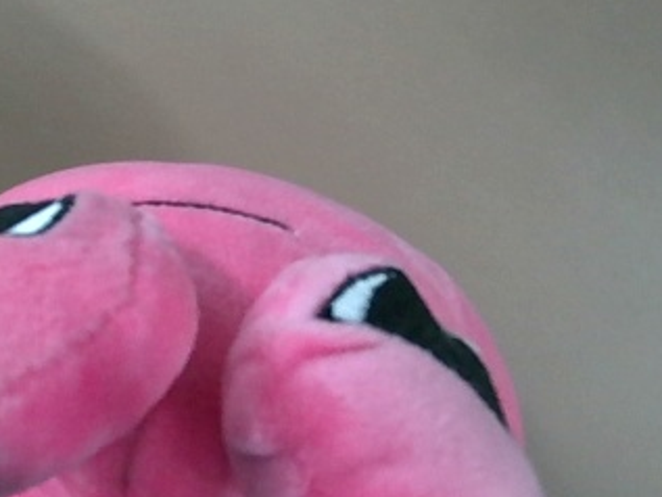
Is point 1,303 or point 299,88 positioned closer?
point 1,303

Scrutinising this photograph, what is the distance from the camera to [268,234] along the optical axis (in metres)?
0.125

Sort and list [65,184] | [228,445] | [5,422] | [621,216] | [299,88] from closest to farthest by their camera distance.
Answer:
[5,422], [228,445], [65,184], [299,88], [621,216]

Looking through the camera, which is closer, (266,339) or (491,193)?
(266,339)

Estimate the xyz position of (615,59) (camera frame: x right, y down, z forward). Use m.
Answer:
(0.136, -0.092, 0.419)

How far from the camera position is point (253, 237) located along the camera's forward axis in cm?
12.5

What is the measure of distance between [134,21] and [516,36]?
18.6cm

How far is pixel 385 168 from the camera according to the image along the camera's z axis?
422mm

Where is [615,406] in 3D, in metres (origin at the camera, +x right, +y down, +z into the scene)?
(0.154, 0.087, 0.465)

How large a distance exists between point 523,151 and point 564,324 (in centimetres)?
9.7

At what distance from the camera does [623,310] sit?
451 mm

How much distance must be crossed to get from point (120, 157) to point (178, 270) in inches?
12.51

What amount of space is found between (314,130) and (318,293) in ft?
1.035

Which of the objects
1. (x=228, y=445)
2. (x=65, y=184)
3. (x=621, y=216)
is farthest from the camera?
(x=621, y=216)

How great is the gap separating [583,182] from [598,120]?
0.032 m

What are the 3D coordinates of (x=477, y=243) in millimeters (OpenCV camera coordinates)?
(74, -2, 435)

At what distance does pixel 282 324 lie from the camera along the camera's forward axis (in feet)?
0.337

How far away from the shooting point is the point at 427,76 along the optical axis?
41.2cm

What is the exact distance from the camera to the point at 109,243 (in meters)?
0.103

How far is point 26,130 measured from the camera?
0.402 m

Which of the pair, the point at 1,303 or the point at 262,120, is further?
the point at 262,120

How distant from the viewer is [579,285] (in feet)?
1.462

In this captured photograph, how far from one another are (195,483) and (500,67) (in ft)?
1.121
